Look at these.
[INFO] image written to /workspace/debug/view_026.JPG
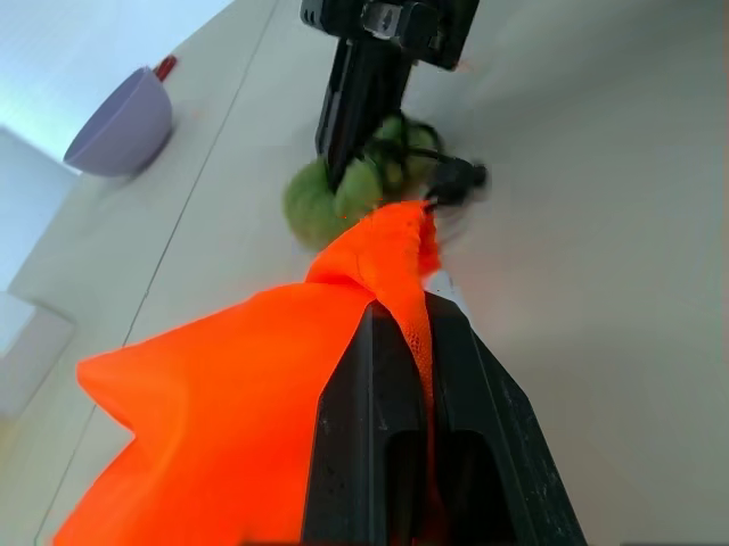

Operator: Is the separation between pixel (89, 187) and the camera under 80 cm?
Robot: Yes
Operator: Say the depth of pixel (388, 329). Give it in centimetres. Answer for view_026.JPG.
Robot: 7.7
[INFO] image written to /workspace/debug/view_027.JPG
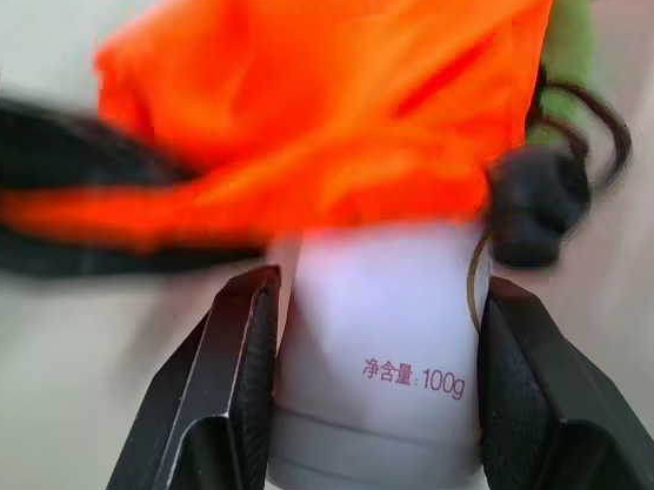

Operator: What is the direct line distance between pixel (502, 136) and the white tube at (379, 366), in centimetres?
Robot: 4.8
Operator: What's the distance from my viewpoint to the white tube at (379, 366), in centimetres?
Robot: 7.4
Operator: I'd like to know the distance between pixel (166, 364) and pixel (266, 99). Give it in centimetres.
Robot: 5.0
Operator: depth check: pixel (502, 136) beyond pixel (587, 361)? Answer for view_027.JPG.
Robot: Yes
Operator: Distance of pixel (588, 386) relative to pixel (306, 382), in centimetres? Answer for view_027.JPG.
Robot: 4.1
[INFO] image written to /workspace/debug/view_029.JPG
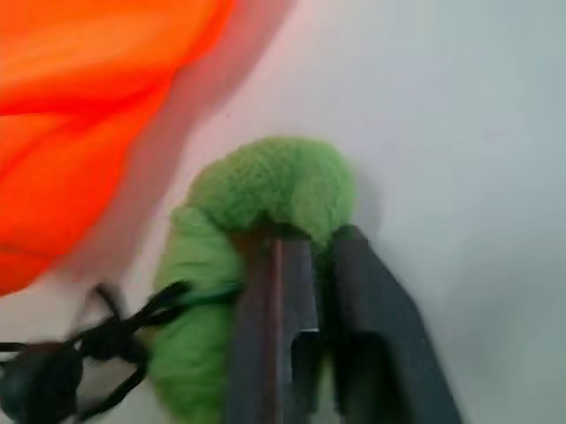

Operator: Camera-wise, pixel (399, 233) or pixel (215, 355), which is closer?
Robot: pixel (215, 355)
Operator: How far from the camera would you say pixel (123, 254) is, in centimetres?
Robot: 11.9
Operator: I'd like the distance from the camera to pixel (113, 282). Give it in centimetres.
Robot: 11.6
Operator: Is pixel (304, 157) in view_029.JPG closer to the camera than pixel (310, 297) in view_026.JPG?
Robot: Yes
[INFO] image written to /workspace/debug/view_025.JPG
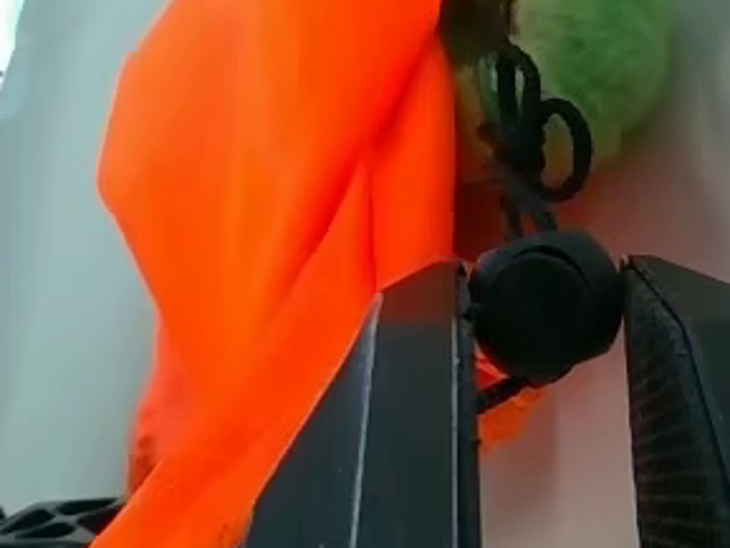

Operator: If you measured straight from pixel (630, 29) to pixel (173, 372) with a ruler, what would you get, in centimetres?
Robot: 13.4
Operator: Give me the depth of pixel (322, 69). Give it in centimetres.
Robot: 15.4
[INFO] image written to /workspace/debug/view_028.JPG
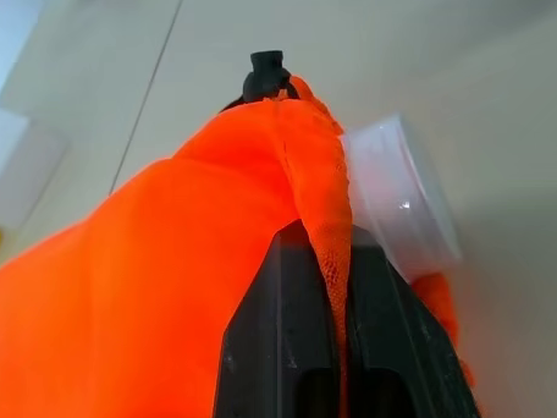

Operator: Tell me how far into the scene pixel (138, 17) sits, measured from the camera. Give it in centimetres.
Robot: 38.2
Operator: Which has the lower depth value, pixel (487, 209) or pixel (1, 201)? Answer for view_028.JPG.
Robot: pixel (487, 209)
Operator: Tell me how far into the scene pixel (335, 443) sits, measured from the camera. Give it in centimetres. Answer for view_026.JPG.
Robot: 6.2
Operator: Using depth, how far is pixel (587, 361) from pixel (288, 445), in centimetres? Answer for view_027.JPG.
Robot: 4.7
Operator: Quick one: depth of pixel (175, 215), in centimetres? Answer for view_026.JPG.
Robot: 36.1
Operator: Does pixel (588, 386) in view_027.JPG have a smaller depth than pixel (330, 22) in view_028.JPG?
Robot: Yes
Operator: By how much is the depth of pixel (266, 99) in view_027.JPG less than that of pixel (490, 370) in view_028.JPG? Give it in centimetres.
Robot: 2.0
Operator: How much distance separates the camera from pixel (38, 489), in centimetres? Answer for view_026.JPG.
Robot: 26.0
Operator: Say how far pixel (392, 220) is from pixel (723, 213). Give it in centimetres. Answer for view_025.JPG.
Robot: 4.9
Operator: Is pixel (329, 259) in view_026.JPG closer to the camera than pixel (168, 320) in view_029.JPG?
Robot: No
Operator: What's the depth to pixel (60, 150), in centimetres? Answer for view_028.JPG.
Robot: 36.3
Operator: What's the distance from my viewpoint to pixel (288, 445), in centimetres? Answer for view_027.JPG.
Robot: 7.5
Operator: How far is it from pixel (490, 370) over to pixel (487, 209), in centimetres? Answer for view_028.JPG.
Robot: 3.9
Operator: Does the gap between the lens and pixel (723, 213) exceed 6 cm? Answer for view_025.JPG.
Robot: Yes
